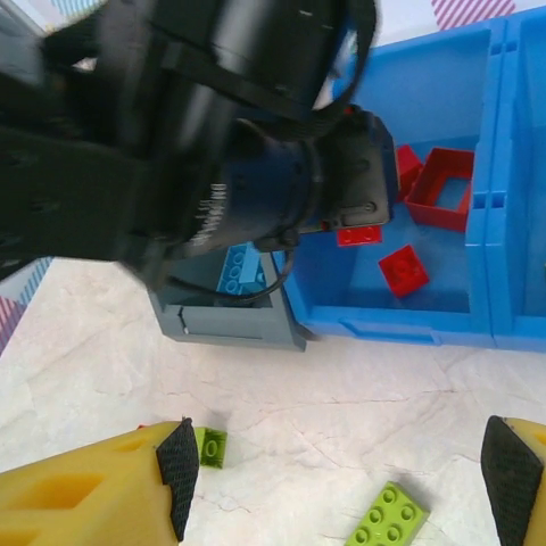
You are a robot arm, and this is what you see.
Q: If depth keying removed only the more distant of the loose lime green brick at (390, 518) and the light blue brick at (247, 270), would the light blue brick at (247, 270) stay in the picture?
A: No.
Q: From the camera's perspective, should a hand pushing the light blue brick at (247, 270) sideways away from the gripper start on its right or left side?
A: Right.
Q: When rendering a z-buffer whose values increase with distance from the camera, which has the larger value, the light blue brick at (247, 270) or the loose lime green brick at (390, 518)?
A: The light blue brick.
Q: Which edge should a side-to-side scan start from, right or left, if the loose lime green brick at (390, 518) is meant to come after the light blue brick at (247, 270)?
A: Left.
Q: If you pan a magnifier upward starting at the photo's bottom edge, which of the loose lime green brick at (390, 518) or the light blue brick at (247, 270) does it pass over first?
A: The loose lime green brick.
